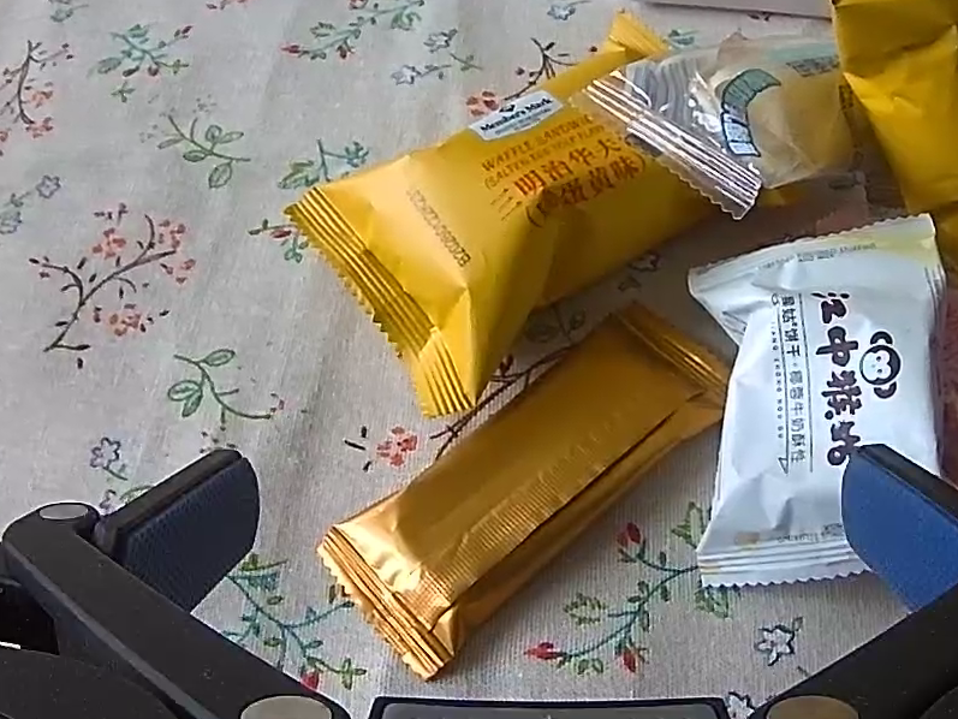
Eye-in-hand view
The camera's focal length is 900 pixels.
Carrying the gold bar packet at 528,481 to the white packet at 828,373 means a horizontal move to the right in the frame.
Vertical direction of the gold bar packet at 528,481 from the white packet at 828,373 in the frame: down
